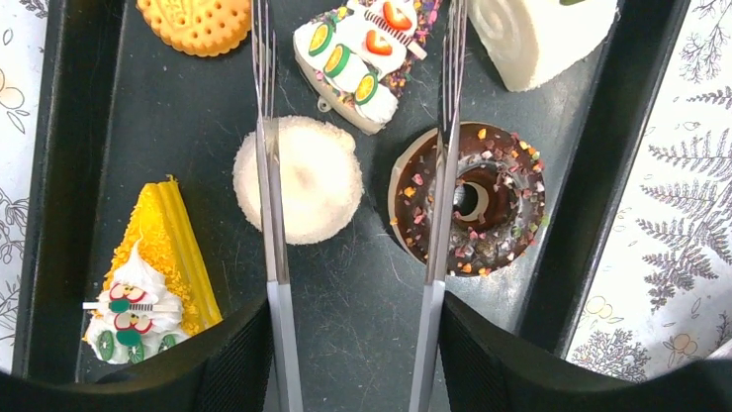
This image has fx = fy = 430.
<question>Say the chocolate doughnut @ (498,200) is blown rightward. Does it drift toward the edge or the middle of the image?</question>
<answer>The edge.</answer>
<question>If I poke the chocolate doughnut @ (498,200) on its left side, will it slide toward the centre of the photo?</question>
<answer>No.</answer>
